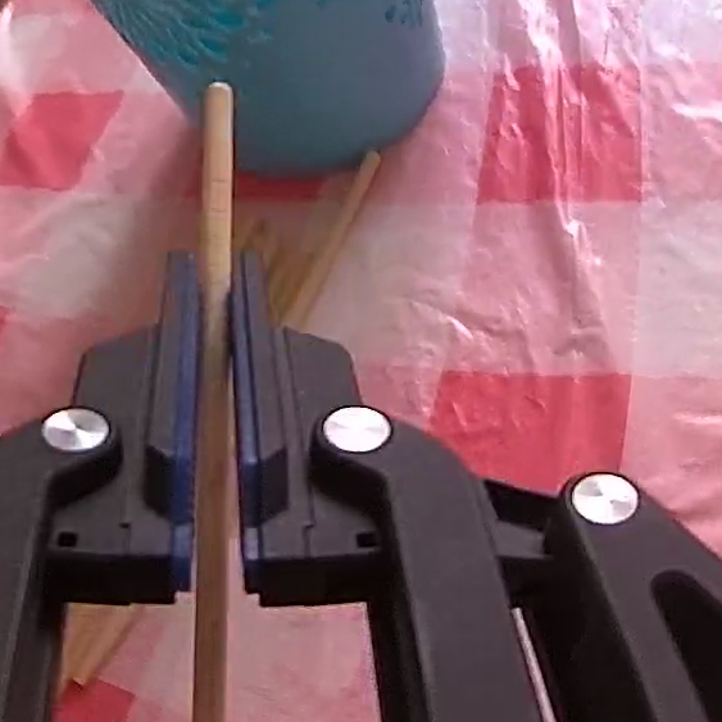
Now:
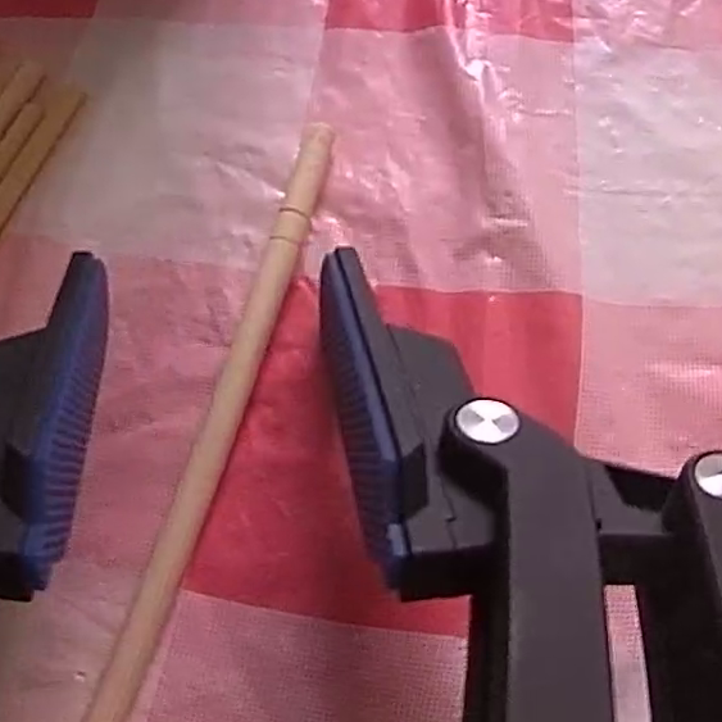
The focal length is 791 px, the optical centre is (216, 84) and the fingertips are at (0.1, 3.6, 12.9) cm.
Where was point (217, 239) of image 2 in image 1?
[410, 350]
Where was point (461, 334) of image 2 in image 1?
[554, 402]
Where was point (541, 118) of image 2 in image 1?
[614, 259]
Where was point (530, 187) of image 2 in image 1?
[604, 306]
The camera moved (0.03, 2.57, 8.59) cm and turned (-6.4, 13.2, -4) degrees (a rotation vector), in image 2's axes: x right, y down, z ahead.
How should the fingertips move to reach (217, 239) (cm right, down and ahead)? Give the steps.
In image 1: (410, 350)
Lens distortion: too large to triangulate
Depth by eye ≈ 14.0 cm
Right of the camera = (x - centre x) * depth / focal length = (217 - 216) * 14.0 / 791 = 0.0 cm
Down from the camera = (y - centre y) * depth / focal length = (239 - 84) * 14.0 / 791 = 2.7 cm
Offset = (right, down, depth) - fingertips = (0.0, 2.7, 14.0) - (0.1, 3.6, 12.9) = (-0.1, -0.9, 1.1) cm
Between the fingers? maybe
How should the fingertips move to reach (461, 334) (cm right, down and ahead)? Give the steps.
In image 1: (554, 402)
Lens distortion: too large to triangulate
Depth by eye ≈ 11.9 cm
Right of the camera ≈ 4.0 cm
Down from the camera ≈ 4.0 cm
Offset = (right, down, depth) - fingertips = (4.0, 4.0, 11.9) - (0.1, 3.6, 12.9) = (3.9, 0.4, -1.0) cm
Between the fingers? maybe
